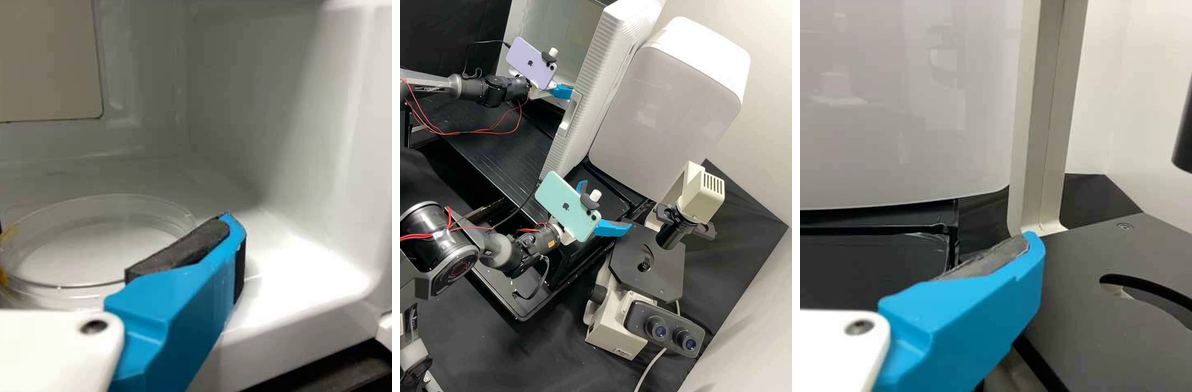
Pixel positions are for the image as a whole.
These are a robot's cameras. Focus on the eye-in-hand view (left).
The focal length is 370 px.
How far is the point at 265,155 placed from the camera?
247 mm

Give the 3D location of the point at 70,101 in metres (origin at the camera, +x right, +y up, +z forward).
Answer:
(-0.113, 0.085, 0.337)

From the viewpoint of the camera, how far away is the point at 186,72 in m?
0.357

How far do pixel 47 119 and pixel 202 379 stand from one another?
0.271m

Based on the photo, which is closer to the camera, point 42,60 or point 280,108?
point 280,108

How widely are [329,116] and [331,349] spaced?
11.6 cm

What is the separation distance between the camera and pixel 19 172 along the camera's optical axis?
0.318 meters

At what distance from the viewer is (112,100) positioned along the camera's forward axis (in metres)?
0.347

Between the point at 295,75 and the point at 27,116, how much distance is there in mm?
239

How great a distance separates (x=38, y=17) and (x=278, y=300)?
29.0cm

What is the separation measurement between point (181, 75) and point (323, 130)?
0.669ft

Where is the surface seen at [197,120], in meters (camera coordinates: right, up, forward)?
(0.002, 0.072, 0.352)

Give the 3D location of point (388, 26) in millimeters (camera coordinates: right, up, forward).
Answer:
(76, 67, 142)

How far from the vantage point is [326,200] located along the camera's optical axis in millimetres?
196

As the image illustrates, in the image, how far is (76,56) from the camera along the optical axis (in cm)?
32.6

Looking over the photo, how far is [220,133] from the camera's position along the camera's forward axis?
309mm

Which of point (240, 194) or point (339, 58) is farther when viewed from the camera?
point (240, 194)

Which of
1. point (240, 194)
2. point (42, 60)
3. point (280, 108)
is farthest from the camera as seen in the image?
point (42, 60)

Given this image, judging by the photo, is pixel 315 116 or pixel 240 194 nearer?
pixel 315 116

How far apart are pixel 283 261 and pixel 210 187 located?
0.341 ft

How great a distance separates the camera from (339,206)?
0.187 m

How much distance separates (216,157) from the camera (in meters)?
0.322

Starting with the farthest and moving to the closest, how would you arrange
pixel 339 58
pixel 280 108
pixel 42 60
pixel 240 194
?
pixel 42 60
pixel 240 194
pixel 280 108
pixel 339 58
